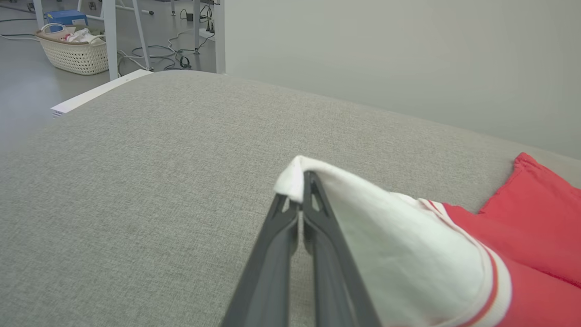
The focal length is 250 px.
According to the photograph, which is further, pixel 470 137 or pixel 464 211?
pixel 470 137

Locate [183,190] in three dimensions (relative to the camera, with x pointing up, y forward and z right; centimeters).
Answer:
(-2.4, 22.9, -9.7)

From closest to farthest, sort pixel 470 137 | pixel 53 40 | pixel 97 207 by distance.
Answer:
pixel 97 207 → pixel 470 137 → pixel 53 40

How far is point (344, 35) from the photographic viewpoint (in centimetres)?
59.1

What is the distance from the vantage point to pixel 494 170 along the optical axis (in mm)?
320

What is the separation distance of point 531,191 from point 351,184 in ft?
1.07

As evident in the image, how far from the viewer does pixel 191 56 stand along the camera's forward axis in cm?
157.3

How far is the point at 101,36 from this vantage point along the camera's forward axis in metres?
1.14

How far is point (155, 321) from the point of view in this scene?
6.13 inches

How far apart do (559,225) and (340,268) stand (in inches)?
13.41

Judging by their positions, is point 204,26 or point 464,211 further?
point 204,26

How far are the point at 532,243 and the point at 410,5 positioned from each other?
50.4 cm

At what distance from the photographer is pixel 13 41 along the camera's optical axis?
1446mm

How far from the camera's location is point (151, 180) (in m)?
0.23

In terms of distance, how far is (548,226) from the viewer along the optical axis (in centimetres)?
25.4

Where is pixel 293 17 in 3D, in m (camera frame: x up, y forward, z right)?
(0.353, 0.602, 0.008)

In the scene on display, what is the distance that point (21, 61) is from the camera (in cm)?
124.3

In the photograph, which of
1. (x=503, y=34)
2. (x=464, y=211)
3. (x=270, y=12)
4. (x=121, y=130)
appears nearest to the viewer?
(x=464, y=211)

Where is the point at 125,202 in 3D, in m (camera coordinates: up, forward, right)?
(-0.033, 0.212, -0.141)

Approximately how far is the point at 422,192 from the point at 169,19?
2.58 metres

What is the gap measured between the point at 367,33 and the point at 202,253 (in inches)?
23.06

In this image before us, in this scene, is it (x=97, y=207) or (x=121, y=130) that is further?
(x=121, y=130)

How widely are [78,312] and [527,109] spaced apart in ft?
2.73
